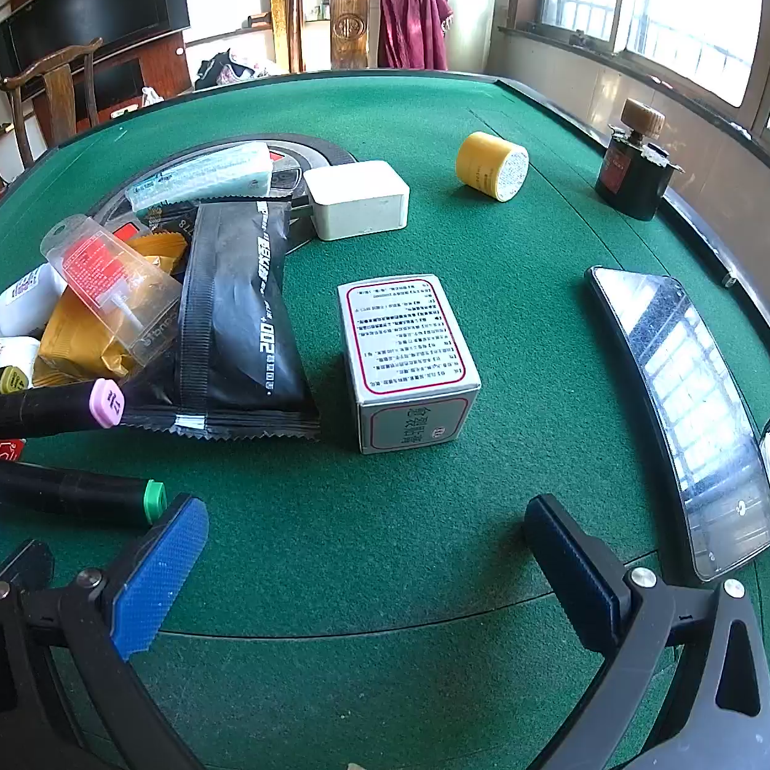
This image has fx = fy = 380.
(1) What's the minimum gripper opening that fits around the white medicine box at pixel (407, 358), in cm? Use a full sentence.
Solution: The true width of the white medicine box at pixel (407, 358) is 3.5cm.
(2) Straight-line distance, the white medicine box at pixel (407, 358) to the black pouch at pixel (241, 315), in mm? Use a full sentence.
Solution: The actual distance between the white medicine box at pixel (407, 358) and the black pouch at pixel (241, 315) is close to 56mm.
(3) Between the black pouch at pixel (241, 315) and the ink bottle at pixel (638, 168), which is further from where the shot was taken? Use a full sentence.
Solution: Comparing how far the ink bottle at pixel (638, 168) and the black pouch at pixel (241, 315) are from the camera, the farther is the ink bottle.
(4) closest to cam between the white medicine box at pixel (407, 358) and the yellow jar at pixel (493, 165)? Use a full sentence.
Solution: The nearer to the camera, of the white medicine box at pixel (407, 358) and the yellow jar at pixel (493, 165), is the white medicine box.
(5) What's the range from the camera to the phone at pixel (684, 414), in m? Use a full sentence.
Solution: The camera is separated from the phone at pixel (684, 414) by 0.120m.
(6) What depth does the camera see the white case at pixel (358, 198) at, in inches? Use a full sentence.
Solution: In this image, the depth of the white case at pixel (358, 198) is roughly 6.7in.
